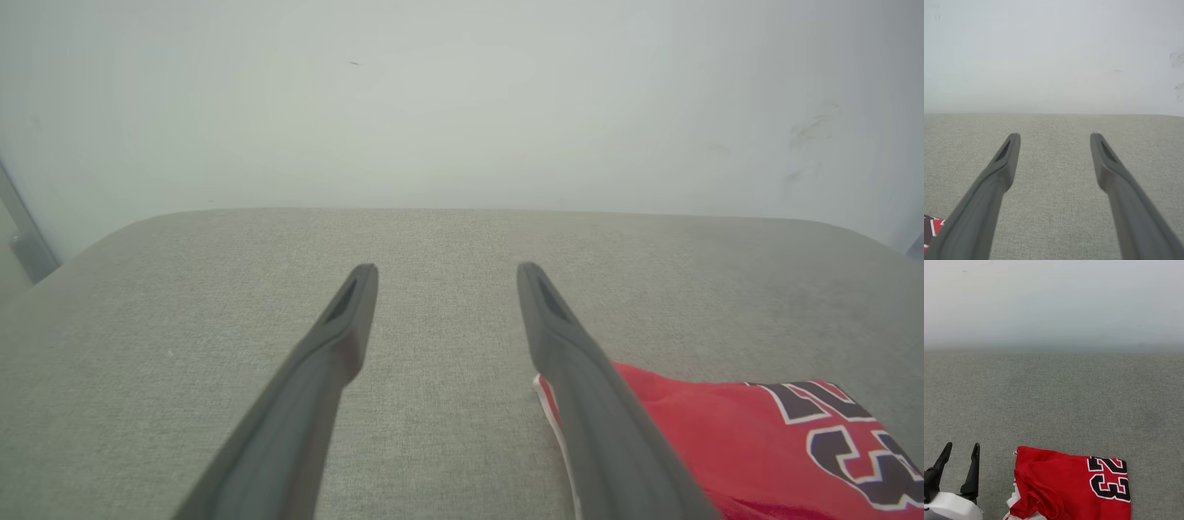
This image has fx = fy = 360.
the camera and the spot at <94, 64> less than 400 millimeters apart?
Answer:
Nope
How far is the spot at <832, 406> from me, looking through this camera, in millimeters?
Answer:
206 millimeters
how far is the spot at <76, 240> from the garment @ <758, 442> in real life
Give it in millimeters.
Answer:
1015 millimeters
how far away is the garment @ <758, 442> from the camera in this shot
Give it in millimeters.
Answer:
190 millimeters
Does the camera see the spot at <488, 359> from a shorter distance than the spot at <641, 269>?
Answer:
Yep
